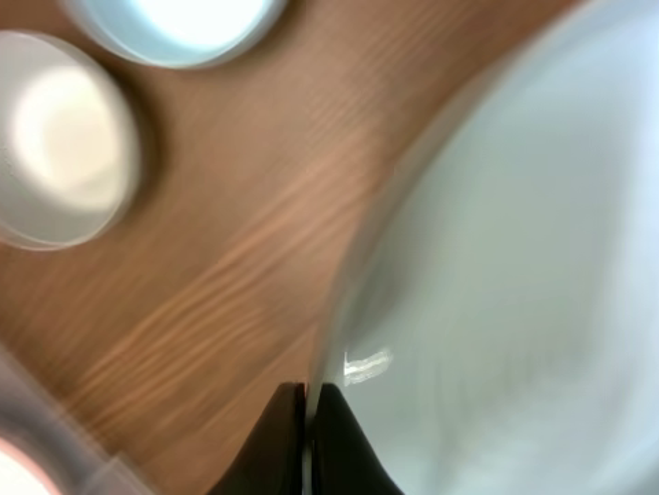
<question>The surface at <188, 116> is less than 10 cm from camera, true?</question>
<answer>no</answer>
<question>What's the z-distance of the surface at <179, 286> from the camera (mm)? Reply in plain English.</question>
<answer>The surface at <179, 286> is at a depth of 307 mm.</answer>
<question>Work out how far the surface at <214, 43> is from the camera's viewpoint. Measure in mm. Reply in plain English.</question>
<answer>The distance between the lens and the surface at <214, 43> is 258 mm.</answer>
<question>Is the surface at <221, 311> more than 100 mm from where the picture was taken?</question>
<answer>yes</answer>
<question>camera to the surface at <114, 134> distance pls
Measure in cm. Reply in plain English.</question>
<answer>The distance from the camera to the surface at <114, 134> is 28.1 cm.</answer>
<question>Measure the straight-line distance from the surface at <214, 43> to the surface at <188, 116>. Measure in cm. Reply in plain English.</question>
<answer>Measured in 3D, the distance from the surface at <214, 43> to the surface at <188, 116> is 4.6 cm.</answer>
